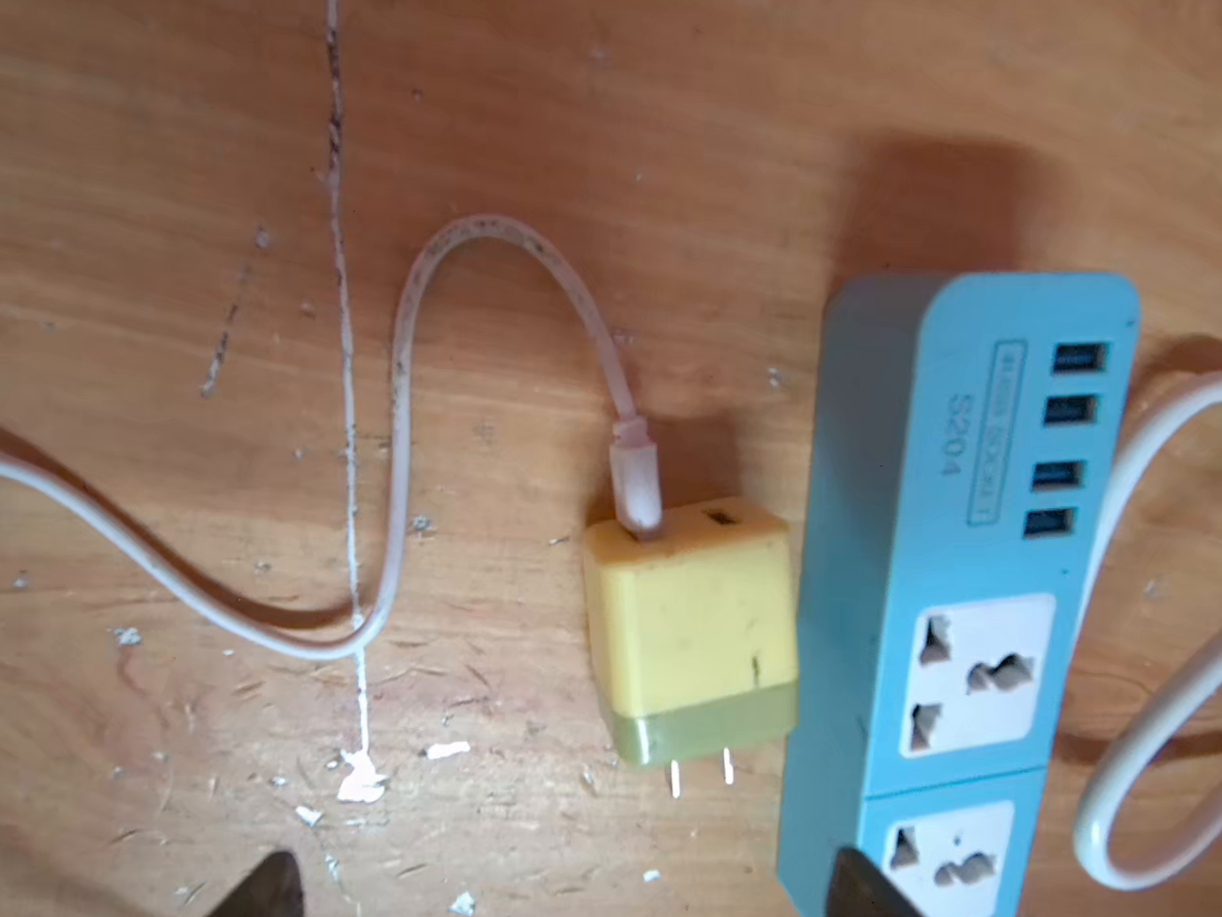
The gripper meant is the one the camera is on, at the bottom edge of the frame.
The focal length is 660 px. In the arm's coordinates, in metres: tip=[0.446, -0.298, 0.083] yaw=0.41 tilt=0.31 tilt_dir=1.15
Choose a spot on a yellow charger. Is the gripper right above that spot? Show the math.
Yellow charger: at (693, 637)
Spot straight below the gripper: (498, 671)
Error right in the image ≈ 0.036 m
Error up in the image ≈ 0.016 m
Image right, in the arm's axes = (cos(yaw), sin(yaw)) = (cos(0.41), sin(0.41)) = (0.917, 0.399)
Image up, in the arm's axes = (-sin(yaw), cos(yaw)) = (-0.399, 0.917)
Move = error right * image right + error up * image up = 0.036 * (0.917, 0.399) + 0.016 * (-0.399, 0.917) = (0.027, 0.029) m
Goal = tip + move = (0.446, -0.298) + (0.027, 0.029) = (0.473, -0.269) m
Length of the move = sqrt(0.027^2 + 0.029^2) = 0.040 m
Lined up (within 0.02 m)? 0.040 >= 0.02, so no
